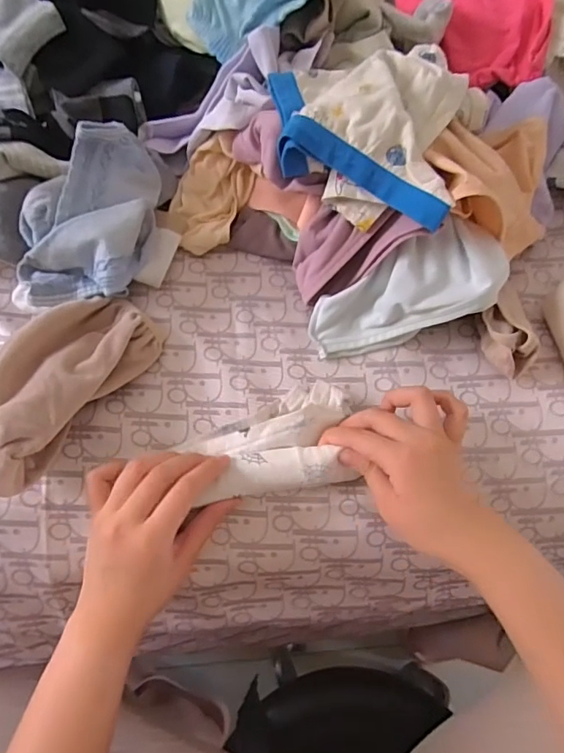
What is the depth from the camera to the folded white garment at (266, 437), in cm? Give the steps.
Edges: (176, 448), (347, 417)
True size across the view: about 13.8 cm
Size in the image = sqrt((347 - 176)^2 + (448 - 417)^2) = 174 px
Focal length: about 490 px
Depth = focal length * true size / size in the image = 490 * 13.8 / 174 = 38.9 cm
